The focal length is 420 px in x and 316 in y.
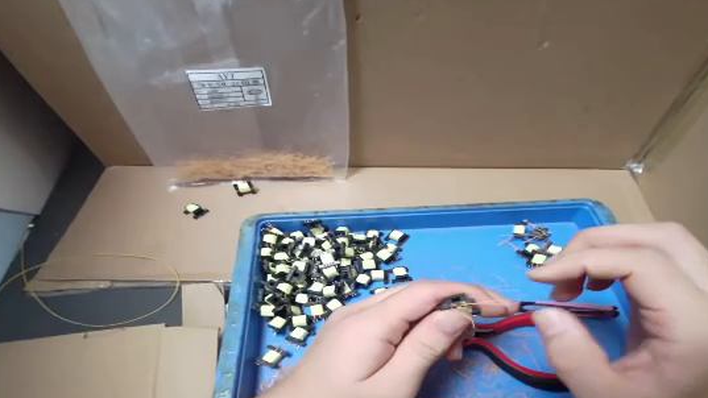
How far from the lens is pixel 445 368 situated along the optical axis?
0.906ft

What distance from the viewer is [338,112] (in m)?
0.406

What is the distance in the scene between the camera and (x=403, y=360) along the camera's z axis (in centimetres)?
19.2

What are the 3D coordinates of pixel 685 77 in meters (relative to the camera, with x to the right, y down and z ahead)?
(0.277, -0.131, 0.372)

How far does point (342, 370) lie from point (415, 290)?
0.064 m

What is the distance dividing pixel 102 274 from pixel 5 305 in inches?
3.12

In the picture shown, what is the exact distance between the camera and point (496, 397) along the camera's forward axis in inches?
10.12

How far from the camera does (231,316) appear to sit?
0.295 metres

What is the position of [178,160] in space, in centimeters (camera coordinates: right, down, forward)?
(-17.3, -4.7, 45.5)

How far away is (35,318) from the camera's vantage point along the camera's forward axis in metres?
0.340

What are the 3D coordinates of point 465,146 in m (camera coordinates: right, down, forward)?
(0.113, -0.067, 0.441)

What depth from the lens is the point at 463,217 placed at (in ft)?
1.245

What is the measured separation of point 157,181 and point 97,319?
0.202 metres

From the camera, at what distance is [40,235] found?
426mm

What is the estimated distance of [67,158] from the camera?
1.699 feet

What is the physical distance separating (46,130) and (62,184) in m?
0.073
